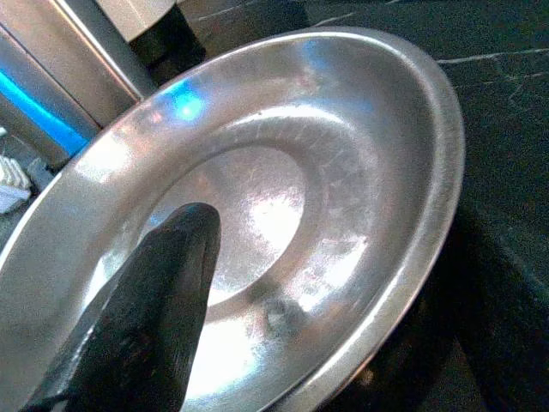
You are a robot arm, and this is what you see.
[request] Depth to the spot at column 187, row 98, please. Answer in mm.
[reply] Roughly 205 millimetres.
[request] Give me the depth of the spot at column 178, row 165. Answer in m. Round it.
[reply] It's about 0.20 metres away.
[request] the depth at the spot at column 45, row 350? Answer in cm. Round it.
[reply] Depth: 15 centimetres.
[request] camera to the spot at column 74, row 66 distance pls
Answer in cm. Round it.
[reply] It's about 22 centimetres away.
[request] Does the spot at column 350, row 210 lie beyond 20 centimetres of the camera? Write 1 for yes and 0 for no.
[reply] 0
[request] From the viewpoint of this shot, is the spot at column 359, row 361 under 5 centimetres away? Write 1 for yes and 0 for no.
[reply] 0
